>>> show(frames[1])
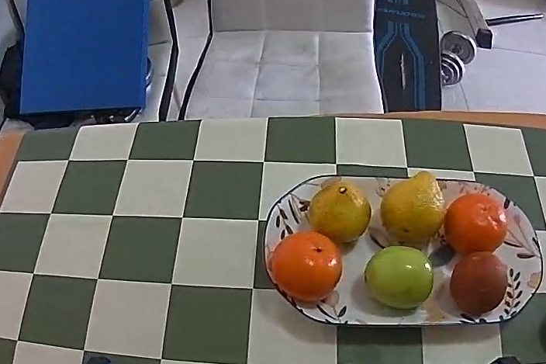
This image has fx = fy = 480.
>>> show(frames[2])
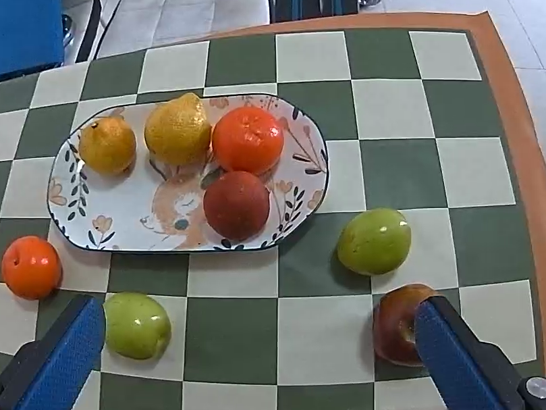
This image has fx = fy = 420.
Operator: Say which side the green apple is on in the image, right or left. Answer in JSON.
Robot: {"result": "left"}
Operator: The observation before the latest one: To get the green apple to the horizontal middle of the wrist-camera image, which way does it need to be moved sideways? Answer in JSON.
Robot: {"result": "left"}
